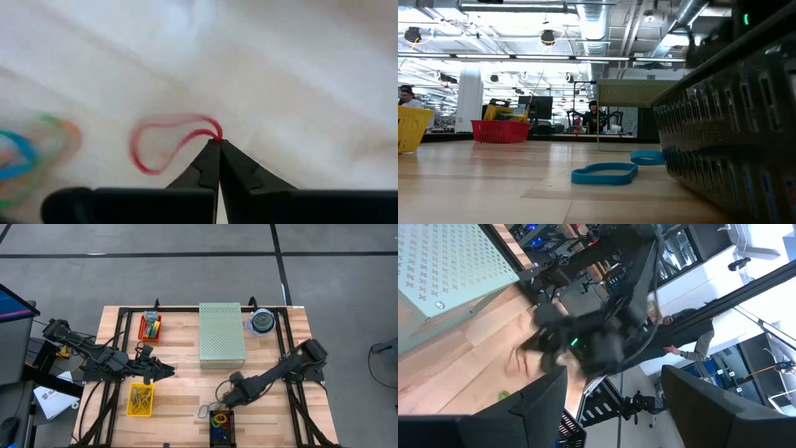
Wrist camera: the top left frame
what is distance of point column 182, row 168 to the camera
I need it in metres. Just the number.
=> 0.140
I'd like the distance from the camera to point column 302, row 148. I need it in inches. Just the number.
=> 5.8
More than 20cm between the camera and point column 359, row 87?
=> nope
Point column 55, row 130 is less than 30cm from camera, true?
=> yep
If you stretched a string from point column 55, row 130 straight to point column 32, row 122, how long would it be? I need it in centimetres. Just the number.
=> 1.4
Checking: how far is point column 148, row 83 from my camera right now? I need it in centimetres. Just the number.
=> 12.8
